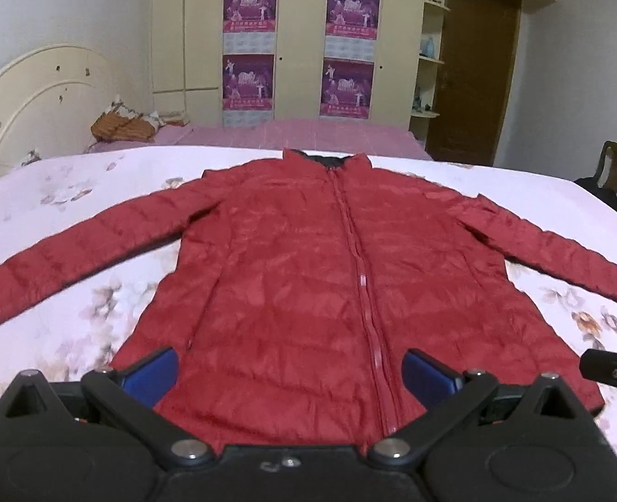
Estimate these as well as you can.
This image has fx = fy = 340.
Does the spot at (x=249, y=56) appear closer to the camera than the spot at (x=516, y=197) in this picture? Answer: No.
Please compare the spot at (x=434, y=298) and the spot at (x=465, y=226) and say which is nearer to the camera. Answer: spot at (x=434, y=298)
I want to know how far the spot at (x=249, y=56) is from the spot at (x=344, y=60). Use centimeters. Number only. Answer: 69.8
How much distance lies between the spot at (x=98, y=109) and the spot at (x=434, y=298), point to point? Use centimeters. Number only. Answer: 198.5
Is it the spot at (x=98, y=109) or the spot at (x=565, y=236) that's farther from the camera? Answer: spot at (x=98, y=109)
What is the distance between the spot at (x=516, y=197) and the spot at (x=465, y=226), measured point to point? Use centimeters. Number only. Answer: 27.8
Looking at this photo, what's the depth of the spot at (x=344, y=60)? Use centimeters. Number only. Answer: 224.2
